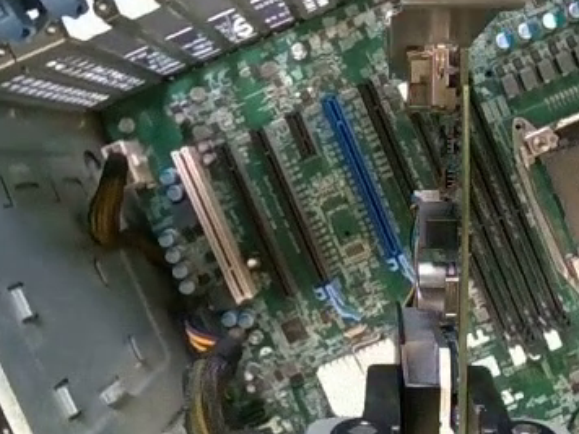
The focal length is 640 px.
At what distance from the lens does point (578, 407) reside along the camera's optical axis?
330 mm

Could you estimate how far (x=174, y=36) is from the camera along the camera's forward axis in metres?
0.290

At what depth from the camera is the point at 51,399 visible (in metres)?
0.233

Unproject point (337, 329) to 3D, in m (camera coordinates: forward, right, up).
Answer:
(0.348, 0.027, -0.061)

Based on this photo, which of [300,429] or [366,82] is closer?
[366,82]

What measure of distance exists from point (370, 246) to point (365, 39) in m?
0.110

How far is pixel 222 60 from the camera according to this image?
349 millimetres

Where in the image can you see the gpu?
[457, 221]

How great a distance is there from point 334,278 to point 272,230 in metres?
0.042

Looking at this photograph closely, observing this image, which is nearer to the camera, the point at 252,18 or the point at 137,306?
the point at 252,18

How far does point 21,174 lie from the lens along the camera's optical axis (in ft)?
0.905

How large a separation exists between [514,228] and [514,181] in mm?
25

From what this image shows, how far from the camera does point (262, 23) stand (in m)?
0.318

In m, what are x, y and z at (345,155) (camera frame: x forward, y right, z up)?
(0.332, 0.030, 0.032)

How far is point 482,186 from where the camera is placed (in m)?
0.326

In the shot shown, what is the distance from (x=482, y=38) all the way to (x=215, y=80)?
0.143 metres

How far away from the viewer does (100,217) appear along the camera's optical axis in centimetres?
29.1

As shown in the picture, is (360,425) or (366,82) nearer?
(360,425)
